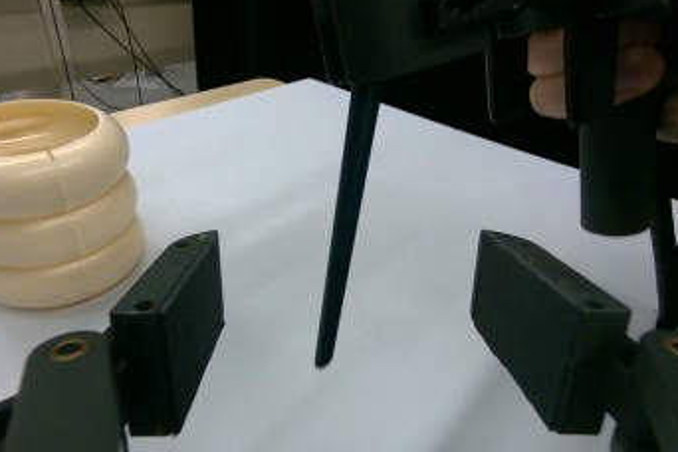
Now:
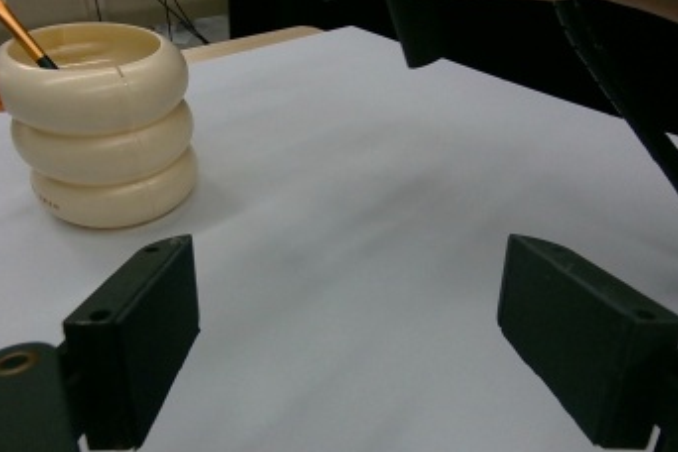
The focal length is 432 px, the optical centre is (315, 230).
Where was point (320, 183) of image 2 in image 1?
[271, 246]
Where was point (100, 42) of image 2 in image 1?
[40, 118]
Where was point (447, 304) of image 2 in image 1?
[395, 372]
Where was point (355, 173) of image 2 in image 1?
[307, 234]
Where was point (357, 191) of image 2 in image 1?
[308, 253]
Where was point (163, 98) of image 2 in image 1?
[100, 176]
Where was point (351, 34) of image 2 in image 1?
[308, 87]
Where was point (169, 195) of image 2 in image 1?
[111, 269]
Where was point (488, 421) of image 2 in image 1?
out of view
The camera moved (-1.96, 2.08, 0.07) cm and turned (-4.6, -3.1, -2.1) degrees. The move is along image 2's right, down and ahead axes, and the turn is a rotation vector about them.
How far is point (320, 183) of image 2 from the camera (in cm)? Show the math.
Match in image 1: (271, 246)
Lens distortion: small
With the camera's turn undone = (271, 246) rotated by (4.6, 3.1, 2.1) degrees = (295, 210)
Disparity in y = 210 - 183 = 27 px
Pixels from centre = 210 - 230 = -20 px
Depth = (focal length · move down - pixels from centre · move ahead) / disparity = (432 · 2.08 - (-20) · 0.07) / 27 = (898.56 - (-1.4)) / 27 = 899.96 / 27 = 33.3 cm
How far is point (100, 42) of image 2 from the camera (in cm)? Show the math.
Match in image 1: (40, 118)
Lens distortion: small
With the camera's turn undone = (40, 118) rotated by (4.6, 3.1, 2.1) degrees = (70, 75)
Disparity in y = 75 - 42 = 33 px
Pixels from centre = 75 - 230 = -155 px
Depth = (focal length · move down - pixels from centre · move ahead) / disparity = (432 · 2.08 - (-155) · 0.07) / 33 = (898.56 - (-10.85)) / 33 = 909.41 / 33 = 27.6 cm
